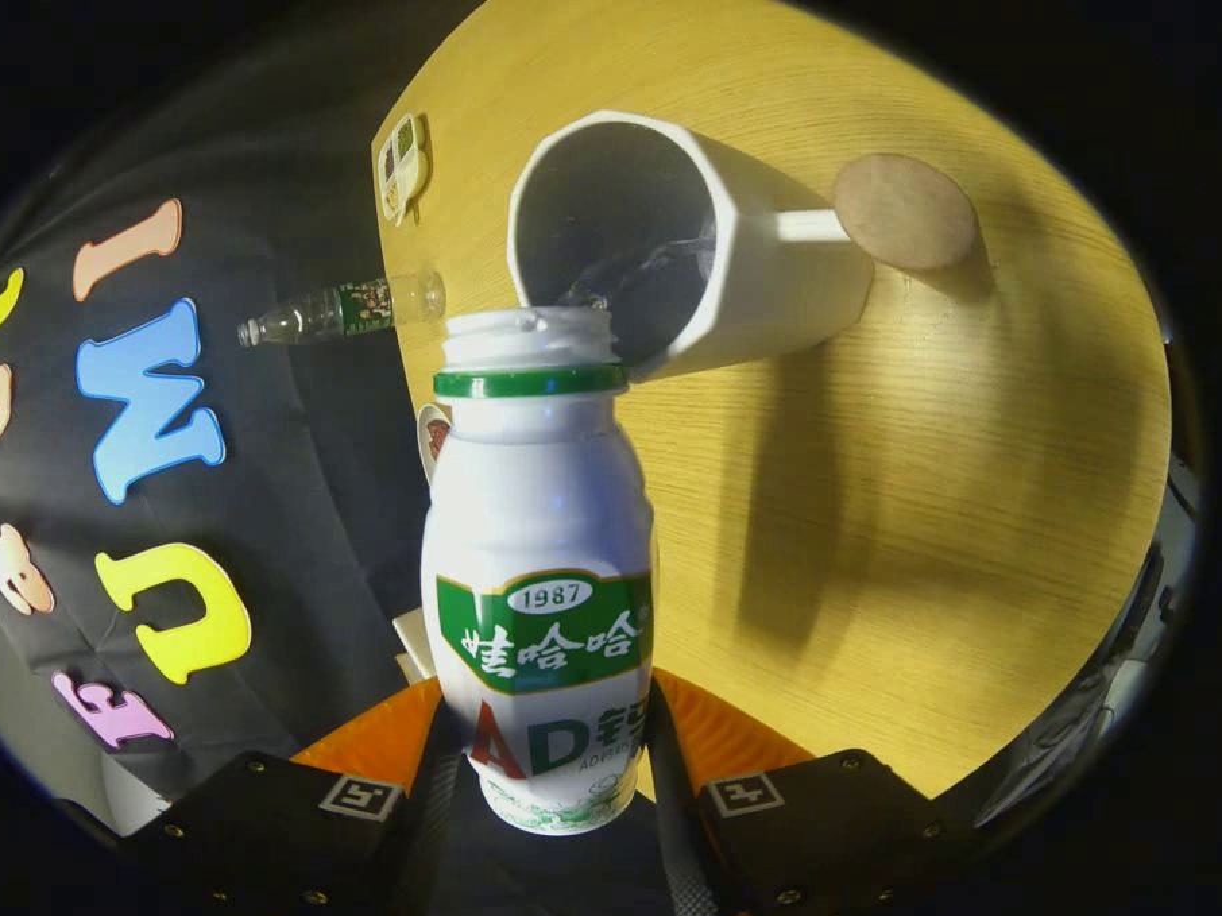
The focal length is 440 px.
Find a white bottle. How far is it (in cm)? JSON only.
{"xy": [541, 540], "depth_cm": 8.1}
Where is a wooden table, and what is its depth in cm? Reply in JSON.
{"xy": [898, 513], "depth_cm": 14.9}
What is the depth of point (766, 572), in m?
0.218
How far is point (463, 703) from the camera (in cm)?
9.7
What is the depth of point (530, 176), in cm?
10.3
